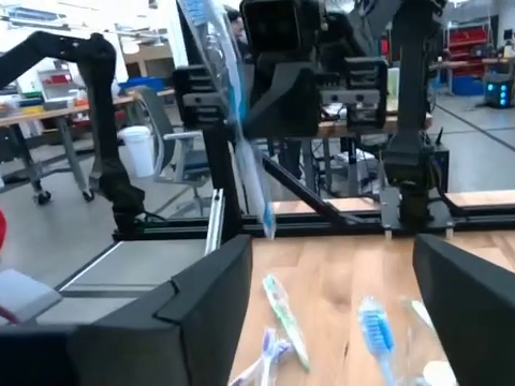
Operator: side-to-side offset of the crinkled plastic bag at x=223, y=63 from fingertips
Robot: Best guess: 2.5 inches left.
Operator: In the direction the gripper is pointing, how far off is the crinkled plastic bag at x=223, y=63?
Robot: Still 5.6 inches.
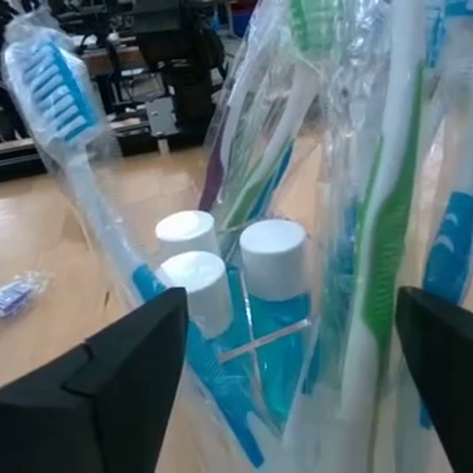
Operator: side-to-side offset of the toothbrush at x=5, y=304 from fingertips
Robot: Best guess: 6.8 inches left.
Operator: In the direction the gripper is pointing, how far off is the toothbrush at x=5, y=304?
Robot: Still 5.7 inches.
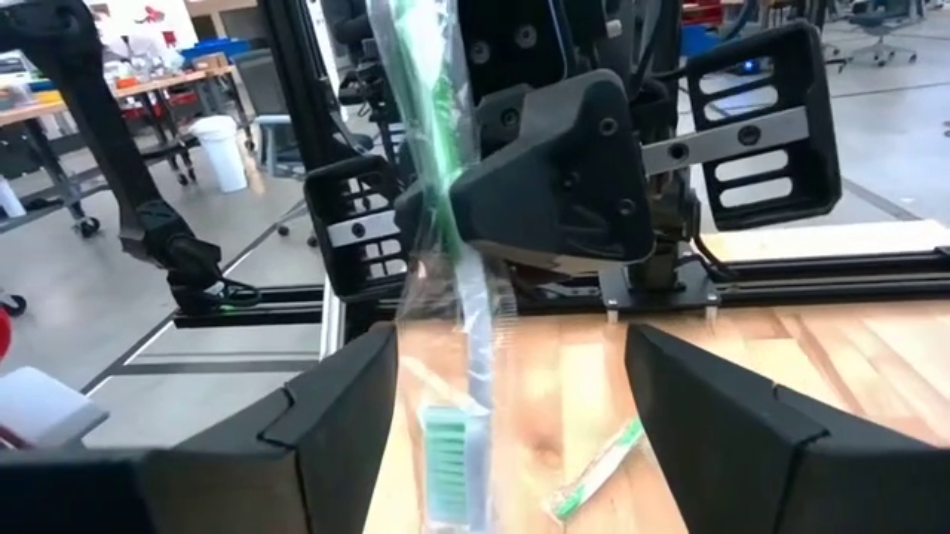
Operator: side-to-side offset of the wrapper at x=456, y=295 from fingertips
Robot: Best guess: 0.6 inches left.
